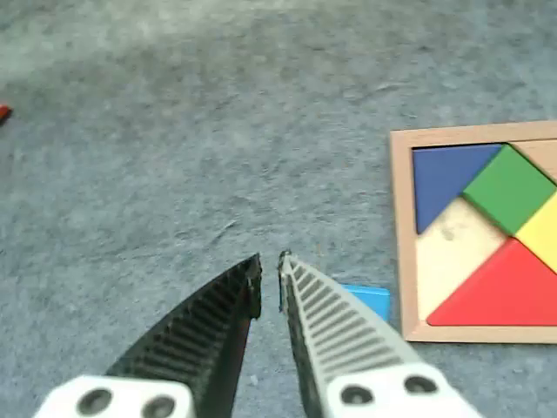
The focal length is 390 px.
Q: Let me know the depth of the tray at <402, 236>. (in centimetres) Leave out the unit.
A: 22.5
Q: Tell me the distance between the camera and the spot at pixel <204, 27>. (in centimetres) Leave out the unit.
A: 23.2
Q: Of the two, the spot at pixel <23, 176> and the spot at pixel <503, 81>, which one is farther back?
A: spot at pixel <23, 176>
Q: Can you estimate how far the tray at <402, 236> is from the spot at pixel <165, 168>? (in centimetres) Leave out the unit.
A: 14.7
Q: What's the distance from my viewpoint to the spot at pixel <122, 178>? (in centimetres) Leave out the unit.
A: 24.7
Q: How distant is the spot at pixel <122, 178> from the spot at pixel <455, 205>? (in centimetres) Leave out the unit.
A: 20.1
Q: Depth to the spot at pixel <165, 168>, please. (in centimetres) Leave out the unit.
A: 24.3
